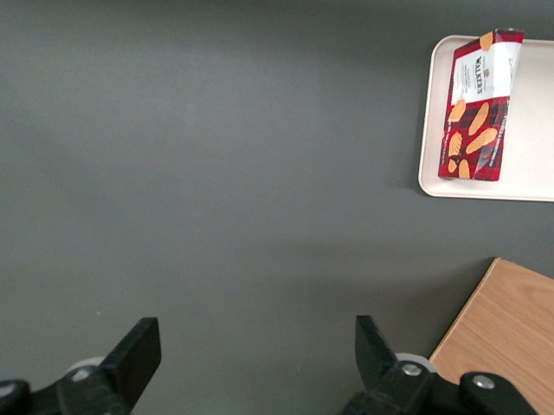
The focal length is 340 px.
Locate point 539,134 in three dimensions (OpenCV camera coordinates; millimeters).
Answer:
(453, -135, 581)

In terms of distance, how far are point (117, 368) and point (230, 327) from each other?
548 mm

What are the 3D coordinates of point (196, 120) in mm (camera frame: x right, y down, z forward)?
(-141, -155, 567)

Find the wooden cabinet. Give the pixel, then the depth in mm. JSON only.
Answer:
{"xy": [507, 334], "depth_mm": 517}

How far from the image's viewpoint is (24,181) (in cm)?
57.8

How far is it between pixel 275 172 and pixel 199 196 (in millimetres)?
140

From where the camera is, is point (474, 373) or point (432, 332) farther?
point (432, 332)

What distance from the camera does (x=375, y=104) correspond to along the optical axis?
0.568m

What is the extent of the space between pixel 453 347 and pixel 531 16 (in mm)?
575

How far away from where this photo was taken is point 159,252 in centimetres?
60.5

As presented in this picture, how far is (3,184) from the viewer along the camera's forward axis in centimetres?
57.8

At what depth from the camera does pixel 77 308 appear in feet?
2.035

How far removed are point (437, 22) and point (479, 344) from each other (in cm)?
53.7

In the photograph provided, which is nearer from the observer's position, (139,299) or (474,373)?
(474,373)

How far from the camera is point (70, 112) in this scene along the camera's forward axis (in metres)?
0.559

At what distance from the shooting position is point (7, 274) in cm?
60.6

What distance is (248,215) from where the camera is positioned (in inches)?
23.49

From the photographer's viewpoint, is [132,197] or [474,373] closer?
[474,373]
